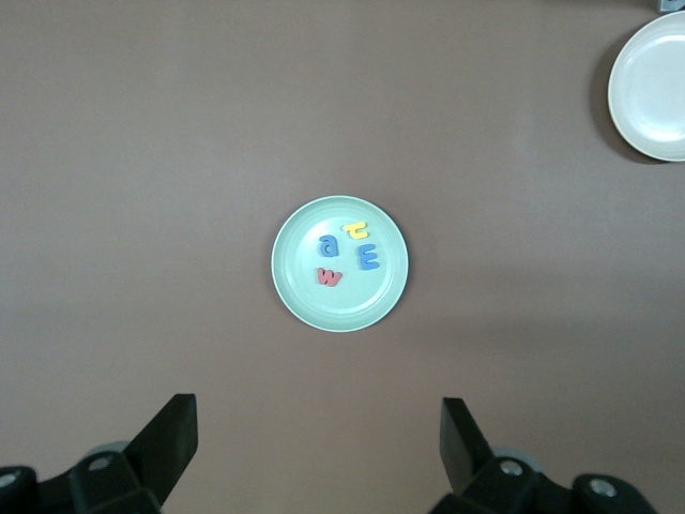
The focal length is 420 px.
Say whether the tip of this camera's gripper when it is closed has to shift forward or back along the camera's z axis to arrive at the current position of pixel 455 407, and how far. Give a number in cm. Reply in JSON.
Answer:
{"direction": "back", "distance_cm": 2.6}

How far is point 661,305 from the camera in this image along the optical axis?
0.615 meters

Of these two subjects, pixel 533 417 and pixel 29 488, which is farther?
pixel 533 417

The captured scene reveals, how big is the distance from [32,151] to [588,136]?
2.749ft

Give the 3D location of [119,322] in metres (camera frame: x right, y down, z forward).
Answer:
(-0.359, 0.097, 0.653)

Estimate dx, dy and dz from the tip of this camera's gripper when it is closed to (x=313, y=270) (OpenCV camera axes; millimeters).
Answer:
(-39, -49, 464)

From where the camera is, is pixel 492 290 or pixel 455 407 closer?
pixel 455 407

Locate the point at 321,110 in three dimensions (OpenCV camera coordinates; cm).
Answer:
(-3.6, -22.2, 61.2)

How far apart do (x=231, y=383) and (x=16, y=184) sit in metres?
0.457

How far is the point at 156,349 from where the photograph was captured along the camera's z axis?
654 mm

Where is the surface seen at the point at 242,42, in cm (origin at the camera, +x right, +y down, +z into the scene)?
(-15.3, -32.4, 60.9)

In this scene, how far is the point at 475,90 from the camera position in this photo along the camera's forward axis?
0.600 m

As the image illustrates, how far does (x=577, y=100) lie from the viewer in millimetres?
595

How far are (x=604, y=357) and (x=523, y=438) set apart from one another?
175 mm

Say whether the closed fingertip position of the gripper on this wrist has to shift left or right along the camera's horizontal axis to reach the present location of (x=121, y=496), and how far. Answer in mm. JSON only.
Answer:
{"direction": "left", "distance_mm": 38}

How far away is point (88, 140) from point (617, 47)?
79.3 centimetres

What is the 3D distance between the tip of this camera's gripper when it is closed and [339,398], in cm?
50.7

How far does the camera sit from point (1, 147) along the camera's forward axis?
63.7 cm

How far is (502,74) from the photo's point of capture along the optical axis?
0.596 m

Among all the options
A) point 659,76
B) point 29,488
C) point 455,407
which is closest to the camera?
point 29,488

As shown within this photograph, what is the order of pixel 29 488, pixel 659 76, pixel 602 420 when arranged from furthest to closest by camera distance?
pixel 602 420, pixel 659 76, pixel 29 488

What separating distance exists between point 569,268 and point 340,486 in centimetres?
49.1

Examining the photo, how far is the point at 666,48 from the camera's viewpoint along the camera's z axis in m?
0.580

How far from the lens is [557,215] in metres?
0.610

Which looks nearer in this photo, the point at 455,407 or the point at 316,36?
the point at 455,407

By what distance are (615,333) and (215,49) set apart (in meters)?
0.735

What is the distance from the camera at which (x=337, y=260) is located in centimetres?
62.5
